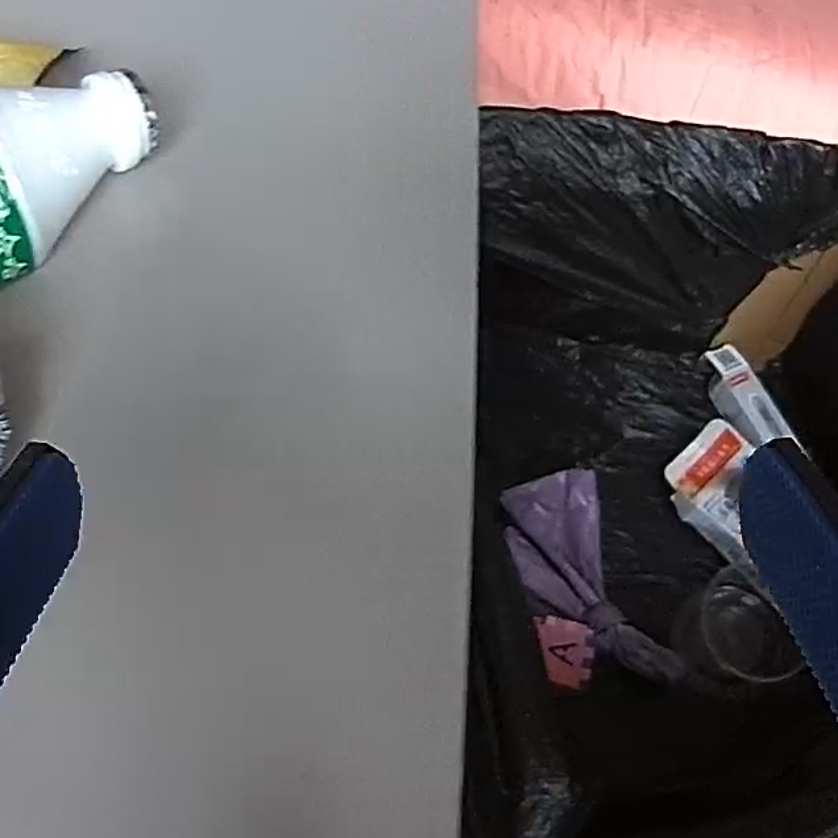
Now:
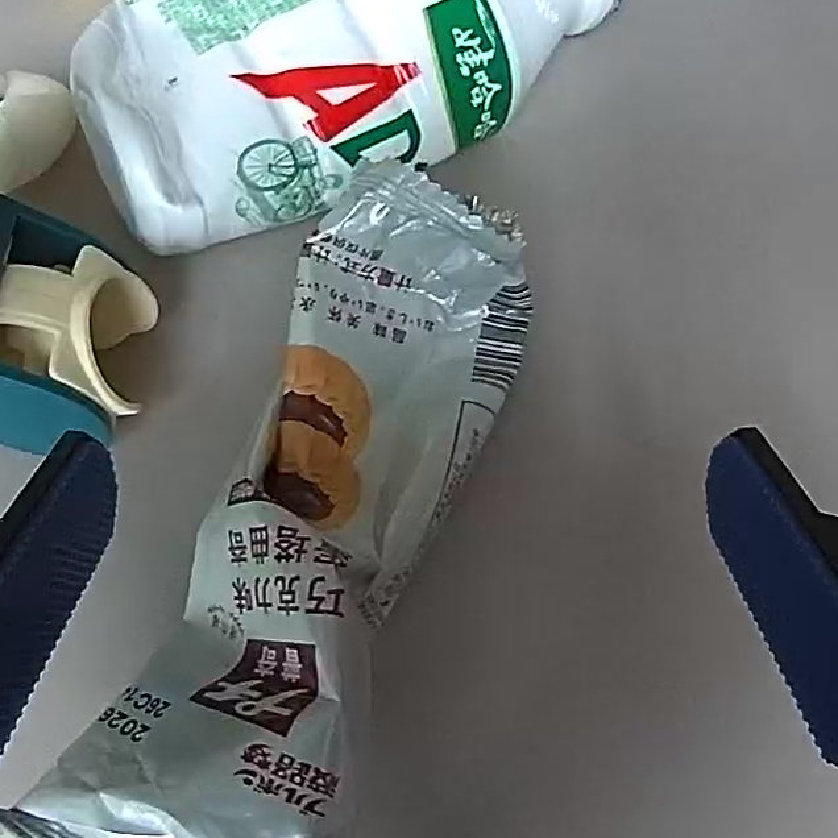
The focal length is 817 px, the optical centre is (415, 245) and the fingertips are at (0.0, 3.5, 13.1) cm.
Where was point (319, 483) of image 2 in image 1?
out of view
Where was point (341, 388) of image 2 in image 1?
out of view
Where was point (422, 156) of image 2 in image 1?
out of view
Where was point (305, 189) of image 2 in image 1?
out of view
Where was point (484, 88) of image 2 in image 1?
[2, 241]
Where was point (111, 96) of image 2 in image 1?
out of view
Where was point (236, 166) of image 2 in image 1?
out of view
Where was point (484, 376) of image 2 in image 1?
out of view
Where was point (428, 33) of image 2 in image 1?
out of view
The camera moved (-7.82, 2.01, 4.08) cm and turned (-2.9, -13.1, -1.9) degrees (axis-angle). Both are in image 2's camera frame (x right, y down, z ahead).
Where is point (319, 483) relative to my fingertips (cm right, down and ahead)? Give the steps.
Same point in image 1: out of view, so can't triangulate
Depth ≈ 13.0 cm
Right of the camera = (x − centre x) × depth / focal length = (319 − 415) × 13.0 / 817 = -1.5 cm
Down from the camera = (y − centre y) × depth / focal length = (483 − 245) × 13.0 / 817 = 3.8 cm
Offset = (right, down, depth) − fingertips = (-1.5, 3.8, 13.0) − (0.0, 3.5, 13.1) = (-1.5, 0.3, -0.1) cm
Between the fingers? yes
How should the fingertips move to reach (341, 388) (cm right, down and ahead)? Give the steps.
Same point in image 1: out of view, so can't triangulate
Depth ≈ 13.7 cm
Right of the camera = (x − centre x) × depth / focal length = (341 − 415) × 13.7 / 817 = -1.2 cm
Down from the camera = (y − centre y) × depth / focal length = (388 − 245) × 13.7 / 817 = 2.4 cm
Offset = (right, down, depth) − fingertips = (-1.2, 2.4, 13.7) − (0.0, 3.5, 13.1) = (-1.2, -1.1, 0.6) cm
Between the fingers? maybe
